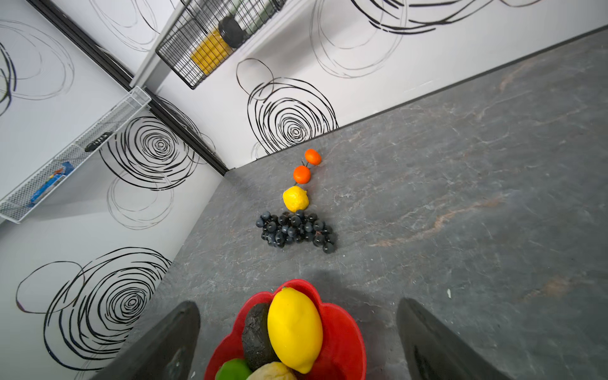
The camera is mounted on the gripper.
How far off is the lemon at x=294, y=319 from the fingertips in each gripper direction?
Left: 5 mm, then down: 160 mm, then forward: 102 mm
